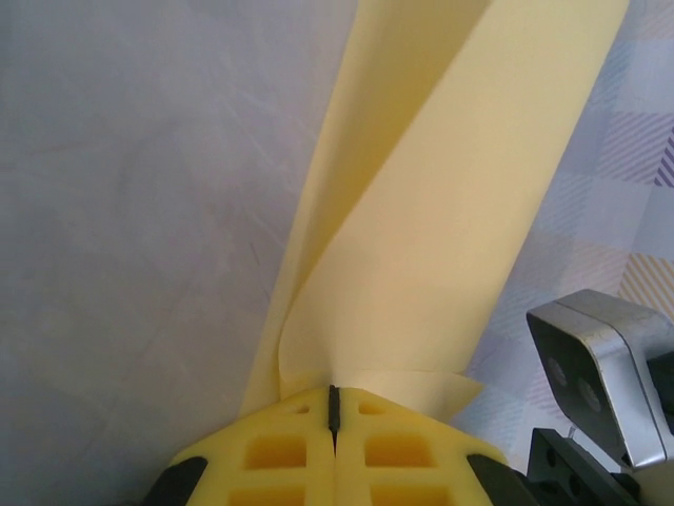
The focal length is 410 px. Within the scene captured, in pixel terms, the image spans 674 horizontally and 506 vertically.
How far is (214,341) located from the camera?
0.067 metres

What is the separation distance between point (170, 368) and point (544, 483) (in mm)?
157

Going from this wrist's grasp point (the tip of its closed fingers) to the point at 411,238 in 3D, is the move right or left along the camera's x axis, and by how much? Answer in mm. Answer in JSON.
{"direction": "right", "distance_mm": 18}

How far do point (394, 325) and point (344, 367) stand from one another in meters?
0.017

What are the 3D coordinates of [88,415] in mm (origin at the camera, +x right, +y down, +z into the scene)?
(-33, 22, 55)

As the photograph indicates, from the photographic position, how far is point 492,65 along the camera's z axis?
0.096 m

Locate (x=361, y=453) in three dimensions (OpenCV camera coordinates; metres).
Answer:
(0.005, 0.030, 0.063)

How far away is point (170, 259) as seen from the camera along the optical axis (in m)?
0.058

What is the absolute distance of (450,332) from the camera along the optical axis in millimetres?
124

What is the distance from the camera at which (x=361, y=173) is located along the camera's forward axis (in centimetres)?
8.0

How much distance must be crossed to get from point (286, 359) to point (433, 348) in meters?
0.055

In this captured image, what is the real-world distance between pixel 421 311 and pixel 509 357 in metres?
0.123

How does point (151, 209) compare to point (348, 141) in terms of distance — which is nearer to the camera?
point (151, 209)

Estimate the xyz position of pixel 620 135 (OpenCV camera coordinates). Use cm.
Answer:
(18.4, -7.6, 26.0)

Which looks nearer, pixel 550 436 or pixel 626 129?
pixel 550 436

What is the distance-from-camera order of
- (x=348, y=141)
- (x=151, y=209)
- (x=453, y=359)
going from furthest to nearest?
(x=453, y=359) > (x=348, y=141) > (x=151, y=209)

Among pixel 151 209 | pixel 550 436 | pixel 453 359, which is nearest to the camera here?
pixel 151 209

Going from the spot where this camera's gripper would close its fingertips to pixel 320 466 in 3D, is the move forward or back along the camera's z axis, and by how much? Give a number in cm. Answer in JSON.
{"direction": "back", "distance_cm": 3.3}

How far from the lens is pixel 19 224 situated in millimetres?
44

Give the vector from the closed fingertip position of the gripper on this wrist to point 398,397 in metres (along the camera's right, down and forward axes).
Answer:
(0.018, 0.005, 0.023)

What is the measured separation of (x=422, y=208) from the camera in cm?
9.6

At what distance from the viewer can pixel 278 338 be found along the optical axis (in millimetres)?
79

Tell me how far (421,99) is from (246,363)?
0.062m

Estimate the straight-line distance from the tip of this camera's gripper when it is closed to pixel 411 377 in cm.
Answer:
3.3

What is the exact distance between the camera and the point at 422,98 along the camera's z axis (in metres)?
0.085

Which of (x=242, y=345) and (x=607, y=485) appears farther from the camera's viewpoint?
(x=607, y=485)

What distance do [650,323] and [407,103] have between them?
0.086m
